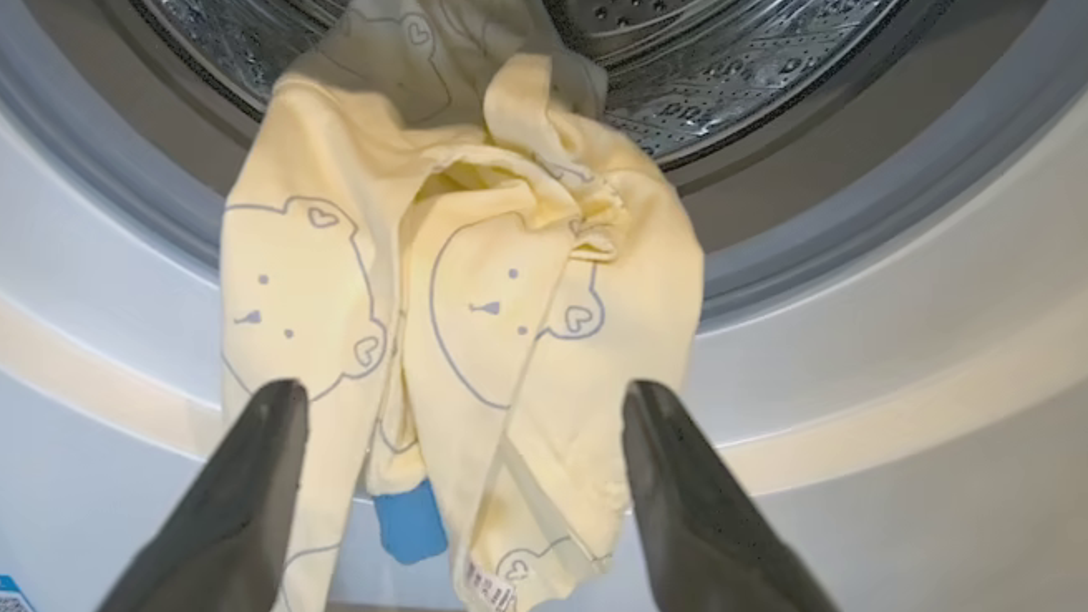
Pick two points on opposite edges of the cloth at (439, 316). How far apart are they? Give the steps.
Physical size ≈ 15.4 cm
Endpoints: (224, 339), (701, 290)
Size in the image = √((701 − 224)² + (339 − 290)²) = 480 px
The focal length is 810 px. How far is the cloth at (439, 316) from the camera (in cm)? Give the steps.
Distance = focal length × physical size ÷ size in the image = 810 × 15.4 ÷ 480 = 26.0 cm
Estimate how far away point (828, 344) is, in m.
0.279
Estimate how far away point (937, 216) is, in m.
0.242
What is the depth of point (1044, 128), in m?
0.220
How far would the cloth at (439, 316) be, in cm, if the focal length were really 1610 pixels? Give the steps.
Distance = focal length × physical size ÷ size in the image = 1610 × 15.4 ÷ 480 = 51.7 cm
